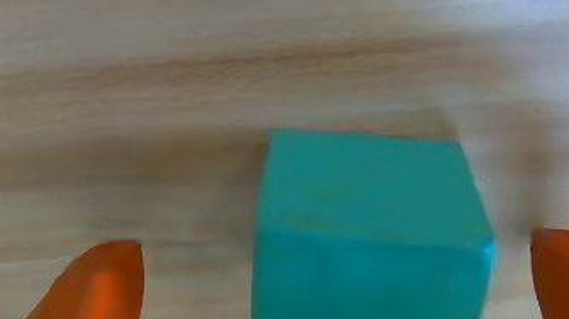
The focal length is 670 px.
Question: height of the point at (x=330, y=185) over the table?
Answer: Its height is 2.4 centimeters.

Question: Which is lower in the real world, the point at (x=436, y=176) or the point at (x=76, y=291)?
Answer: The point at (x=436, y=176) is lower.

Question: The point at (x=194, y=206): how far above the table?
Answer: It's 0.0 centimeters up.

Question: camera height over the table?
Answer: The camera is at 13.0 centimeters.

